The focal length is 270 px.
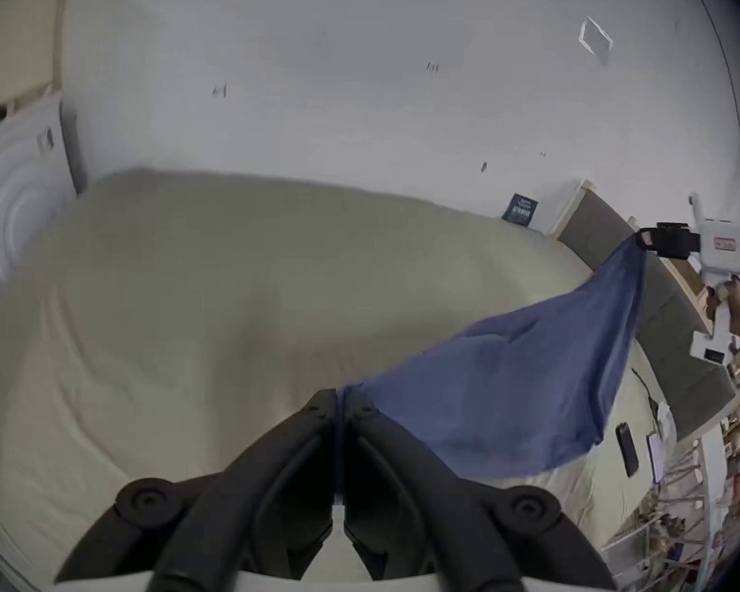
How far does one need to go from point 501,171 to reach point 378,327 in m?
0.897

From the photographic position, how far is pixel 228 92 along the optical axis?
58.7 centimetres

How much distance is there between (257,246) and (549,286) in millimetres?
871

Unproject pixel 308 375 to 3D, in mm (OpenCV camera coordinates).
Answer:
(-90, 120, 386)

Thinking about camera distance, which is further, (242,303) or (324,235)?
(324,235)

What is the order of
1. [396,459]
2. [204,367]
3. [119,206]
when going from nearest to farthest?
[396,459]
[204,367]
[119,206]

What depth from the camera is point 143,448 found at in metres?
0.231

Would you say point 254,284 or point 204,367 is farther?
point 254,284

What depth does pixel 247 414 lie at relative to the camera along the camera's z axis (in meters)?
0.319

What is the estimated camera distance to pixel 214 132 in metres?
0.665

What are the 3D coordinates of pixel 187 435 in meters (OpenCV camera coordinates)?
(-0.232, 0.189, 0.269)

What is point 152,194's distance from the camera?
562mm

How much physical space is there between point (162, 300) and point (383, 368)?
399mm

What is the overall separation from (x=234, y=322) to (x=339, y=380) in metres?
0.195

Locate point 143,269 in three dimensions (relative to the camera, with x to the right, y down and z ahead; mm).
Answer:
(-441, -47, 402)

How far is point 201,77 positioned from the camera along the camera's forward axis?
1.710 feet

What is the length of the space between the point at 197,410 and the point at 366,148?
2.826 feet

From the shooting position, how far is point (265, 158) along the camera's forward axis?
2.535 feet

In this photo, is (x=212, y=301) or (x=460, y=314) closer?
(x=212, y=301)

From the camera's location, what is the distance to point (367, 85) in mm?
659

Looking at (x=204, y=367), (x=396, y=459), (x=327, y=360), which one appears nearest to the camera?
(x=396, y=459)

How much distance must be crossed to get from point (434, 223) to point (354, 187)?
304 millimetres

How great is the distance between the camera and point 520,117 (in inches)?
30.72
